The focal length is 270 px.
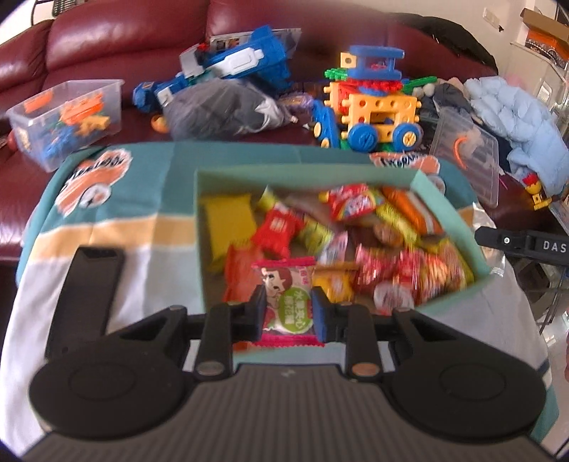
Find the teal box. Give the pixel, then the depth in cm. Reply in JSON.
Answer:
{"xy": [455, 295], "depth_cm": 24.7}

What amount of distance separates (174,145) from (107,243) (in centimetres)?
23.5

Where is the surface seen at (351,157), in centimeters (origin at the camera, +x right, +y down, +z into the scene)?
(12.8, -14.2, 50.3)

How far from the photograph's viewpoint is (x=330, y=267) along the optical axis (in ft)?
0.919

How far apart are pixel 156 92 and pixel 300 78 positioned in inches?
19.51

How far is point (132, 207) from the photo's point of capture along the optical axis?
0.330 metres

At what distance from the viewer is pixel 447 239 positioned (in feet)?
1.240

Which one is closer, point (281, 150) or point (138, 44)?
point (281, 150)

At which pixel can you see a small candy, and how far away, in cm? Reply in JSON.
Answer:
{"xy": [286, 299], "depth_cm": 14.9}

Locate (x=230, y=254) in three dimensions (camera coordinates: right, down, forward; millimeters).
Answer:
(-60, 27, 275)

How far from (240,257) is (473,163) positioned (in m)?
0.880

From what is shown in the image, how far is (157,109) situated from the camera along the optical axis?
0.660m

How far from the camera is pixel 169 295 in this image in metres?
0.259

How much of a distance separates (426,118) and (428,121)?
0.045 ft

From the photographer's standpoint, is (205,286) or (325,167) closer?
(205,286)

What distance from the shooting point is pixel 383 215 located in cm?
38.7

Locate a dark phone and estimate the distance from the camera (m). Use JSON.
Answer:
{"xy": [85, 295], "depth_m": 0.227}

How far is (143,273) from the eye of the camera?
268mm

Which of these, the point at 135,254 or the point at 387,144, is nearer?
the point at 135,254

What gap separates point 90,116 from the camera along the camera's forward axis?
0.453 meters
